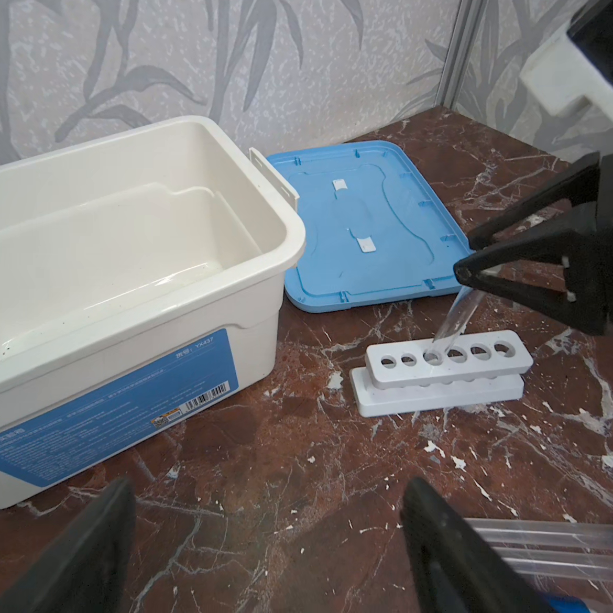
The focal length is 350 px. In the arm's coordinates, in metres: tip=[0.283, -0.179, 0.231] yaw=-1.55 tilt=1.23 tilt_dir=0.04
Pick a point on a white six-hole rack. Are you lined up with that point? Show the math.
White six-hole rack: pixel (441, 375)
Where the gripper would land if it went straight down: (281, 598)
Gap right in the image ≈ 0.144 m
Gap up in the image ≈ 0.135 m
Image right, in the arm's axes = (cos(yaw), sin(yaw)) = (cos(-1.55), sin(-1.55)) = (0.021, -1.000)
Image up, in the arm's axes = (-sin(yaw), cos(yaw)) = (1.000, 0.021)
Move = gap right × image right + gap up × image up = 0.144 × (0.021, -1.000) + 0.135 × (1.000, 0.021) = (0.138, -0.141) m
New position = tip + move = (0.283, -0.179) + (0.138, -0.141) = (0.421, -0.320) m
Distance to move = √(0.138² + (-0.141)²) = 0.197 m
Lined up (within 0.02 m)? 0.197 ≥ 0.02, so no
